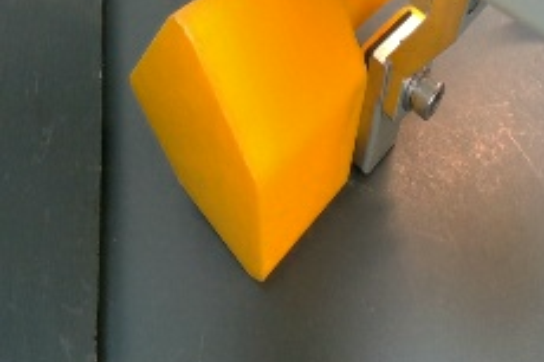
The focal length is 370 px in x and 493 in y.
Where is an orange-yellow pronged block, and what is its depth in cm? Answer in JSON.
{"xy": [251, 91], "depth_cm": 9.4}
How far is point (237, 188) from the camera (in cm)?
10.3
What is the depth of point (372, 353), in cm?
11.0
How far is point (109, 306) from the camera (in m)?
0.120
